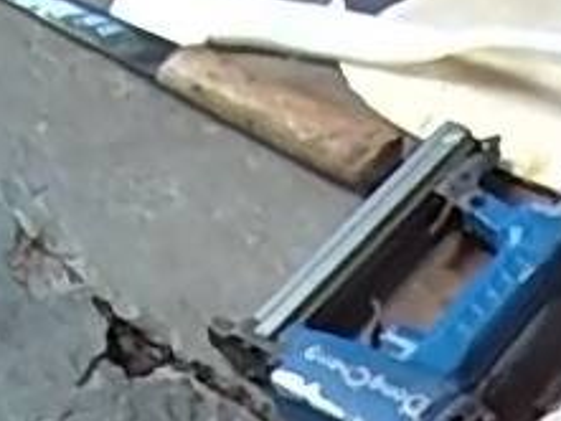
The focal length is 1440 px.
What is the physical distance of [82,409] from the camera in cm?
67.7

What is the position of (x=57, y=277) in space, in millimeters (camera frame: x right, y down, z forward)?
(-115, 35, 734)

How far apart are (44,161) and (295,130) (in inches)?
5.54

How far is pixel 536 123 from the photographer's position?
77.5cm

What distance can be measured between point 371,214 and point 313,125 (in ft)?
0.24

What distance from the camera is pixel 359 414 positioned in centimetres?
61.8

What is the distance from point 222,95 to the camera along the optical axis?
2.590ft

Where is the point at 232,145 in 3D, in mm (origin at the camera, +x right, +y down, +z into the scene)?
(-27, -36, 794)

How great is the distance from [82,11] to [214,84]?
0.317 ft

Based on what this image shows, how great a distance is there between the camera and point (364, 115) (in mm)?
778

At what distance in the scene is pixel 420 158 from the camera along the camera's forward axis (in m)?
0.75

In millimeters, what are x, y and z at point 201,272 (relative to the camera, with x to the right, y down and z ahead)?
(-40, 31, 726)

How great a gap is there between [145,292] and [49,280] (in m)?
0.05

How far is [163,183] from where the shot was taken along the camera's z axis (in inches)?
30.33

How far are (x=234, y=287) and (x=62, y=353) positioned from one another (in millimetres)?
92

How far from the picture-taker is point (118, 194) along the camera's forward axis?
2.509 ft

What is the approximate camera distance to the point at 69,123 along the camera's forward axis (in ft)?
2.64
